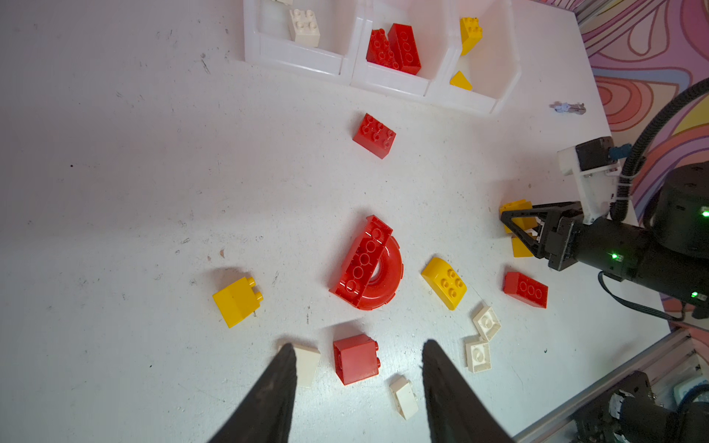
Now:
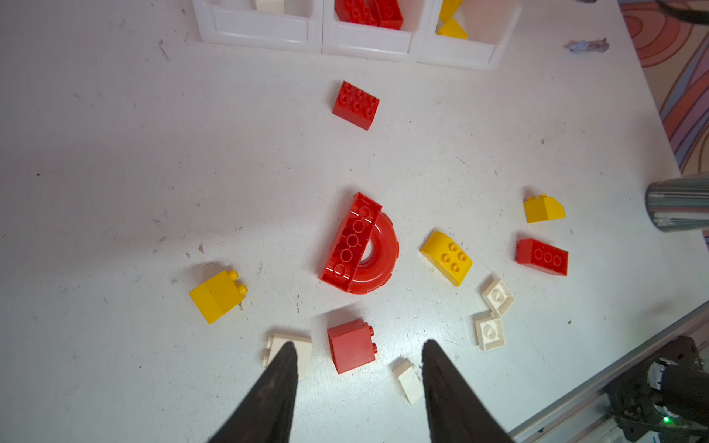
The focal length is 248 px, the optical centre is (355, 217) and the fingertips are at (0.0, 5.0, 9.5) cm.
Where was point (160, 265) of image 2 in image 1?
[181, 266]
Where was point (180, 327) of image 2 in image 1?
[194, 329]
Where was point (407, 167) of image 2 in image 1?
[414, 195]
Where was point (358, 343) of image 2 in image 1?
[364, 356]
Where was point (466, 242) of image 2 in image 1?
[461, 270]
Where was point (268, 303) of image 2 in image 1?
[280, 311]
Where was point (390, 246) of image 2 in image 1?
[395, 267]
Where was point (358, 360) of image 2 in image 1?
[363, 373]
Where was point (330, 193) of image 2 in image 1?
[345, 212]
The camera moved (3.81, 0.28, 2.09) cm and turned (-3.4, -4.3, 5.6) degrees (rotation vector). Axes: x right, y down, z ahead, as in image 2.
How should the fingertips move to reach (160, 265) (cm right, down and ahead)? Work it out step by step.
In image 1: (181, 266)
Lens distortion: small
With the camera's turn undone = (181, 266) rotated by (3.4, 4.3, -5.6) degrees = (214, 264)
Shift in x = 214 - 160 = 54 px
Pixels from centre = 214 - 355 = -141 px
Depth = (focal length × move right - pixels from centre × move ahead) / shift = (248 × 3.81 - (-141) × 2.09) / 54 = (944.88 - (-294.69)) / 54 = 1239.57 / 54 = 23.0 cm
Right of the camera ≈ -18.1 cm
Down from the camera ≈ 4.2 cm
From the fingertips = (right, down, depth) - fingertips = (-18.1, 4.2, 23.0) - (0.0, 5.0, 9.5) = (-18.1, -0.8, 13.5) cm
If I closed now, would that point be between the fingertips? no
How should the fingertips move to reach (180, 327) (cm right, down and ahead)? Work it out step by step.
In image 1: (194, 329)
Lens distortion: small
With the camera's turn undone = (194, 329) rotated by (3.4, 4.3, -5.6) degrees = (233, 321)
Shift in x = 233 - 180 = 53 px
Pixels from centre = 233 - 355 = -122 px
Depth = (focal length × move right - pixels from centre × move ahead) / shift = (248 × 3.81 - (-122) × 2.09) / 53 = (944.88 - (-254.98)) / 53 = 1199.86 / 53 = 22.6 cm
Right of the camera ≈ -16.0 cm
Down from the camera ≈ 9.4 cm
From the fingertips = (right, down, depth) - fingertips = (-16.0, 9.4, 22.6) - (0.0, 5.0, 9.5) = (-16.0, 4.4, 13.1) cm
If I closed now, would that point be between the fingertips? no
